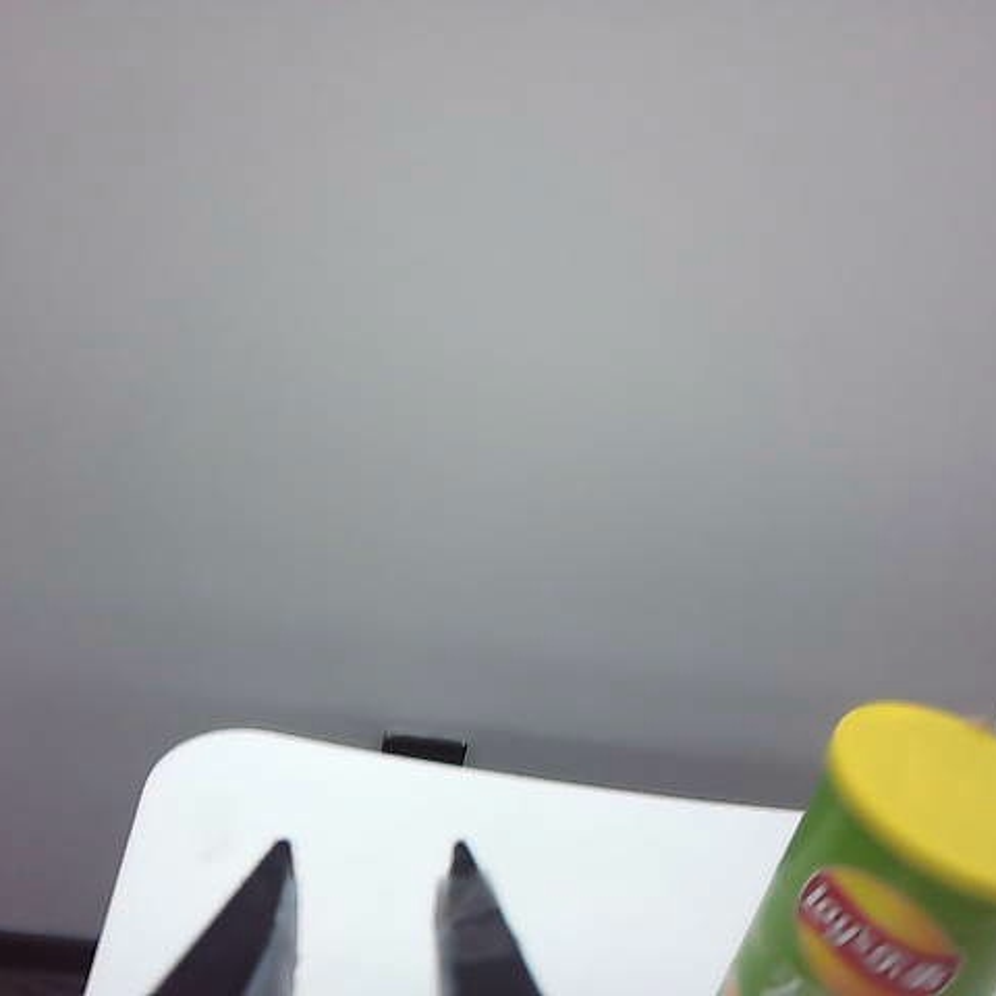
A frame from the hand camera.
how far is the can seen at (x=938, y=841) away from the gripper tips
(a) 20.3 centimeters
(b) 36.0 centimeters
(a)

